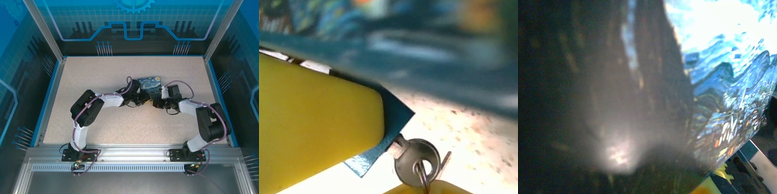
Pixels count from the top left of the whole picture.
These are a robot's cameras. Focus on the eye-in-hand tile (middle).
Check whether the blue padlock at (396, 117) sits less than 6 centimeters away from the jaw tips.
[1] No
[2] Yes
[2] Yes

